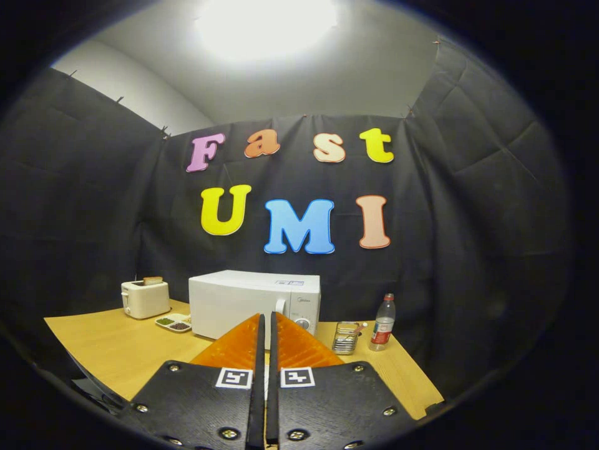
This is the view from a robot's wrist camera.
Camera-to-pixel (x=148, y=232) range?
104.1 cm.
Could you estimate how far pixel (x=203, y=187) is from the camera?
109.6 cm.
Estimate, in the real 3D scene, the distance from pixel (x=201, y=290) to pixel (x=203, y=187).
79.9 cm.
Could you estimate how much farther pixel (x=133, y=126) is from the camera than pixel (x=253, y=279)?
29.5 cm.
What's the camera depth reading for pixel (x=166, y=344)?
42.4 cm.
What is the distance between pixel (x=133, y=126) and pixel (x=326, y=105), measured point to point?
223.1 cm.
